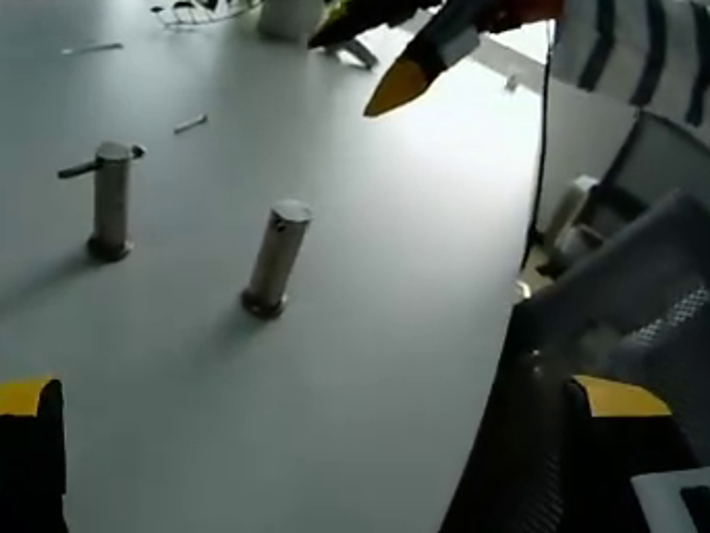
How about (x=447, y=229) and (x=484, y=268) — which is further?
(x=447, y=229)

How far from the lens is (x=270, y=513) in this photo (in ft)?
0.519

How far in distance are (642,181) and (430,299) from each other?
1320 millimetres

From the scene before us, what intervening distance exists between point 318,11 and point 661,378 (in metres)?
0.869

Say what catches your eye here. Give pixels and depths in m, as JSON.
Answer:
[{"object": "bare pin", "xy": [275, 260], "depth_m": 0.216}]

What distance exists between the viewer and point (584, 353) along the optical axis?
26.9cm

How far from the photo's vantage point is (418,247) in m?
0.356

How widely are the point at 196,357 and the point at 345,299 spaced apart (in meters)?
0.106

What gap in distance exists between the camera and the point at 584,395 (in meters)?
0.104

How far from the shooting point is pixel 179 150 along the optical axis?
33.9 cm

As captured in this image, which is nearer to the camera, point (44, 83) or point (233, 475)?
point (233, 475)

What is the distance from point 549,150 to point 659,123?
1.069m

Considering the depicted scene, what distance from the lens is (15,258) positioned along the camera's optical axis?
0.623 feet

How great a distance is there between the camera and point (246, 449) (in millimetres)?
177

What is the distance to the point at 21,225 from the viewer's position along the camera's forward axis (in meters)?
0.208

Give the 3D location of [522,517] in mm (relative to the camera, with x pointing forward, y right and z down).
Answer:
(192, 90, 134)

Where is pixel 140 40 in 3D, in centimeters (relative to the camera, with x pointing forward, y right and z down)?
(53.2, -31.7, -33.0)
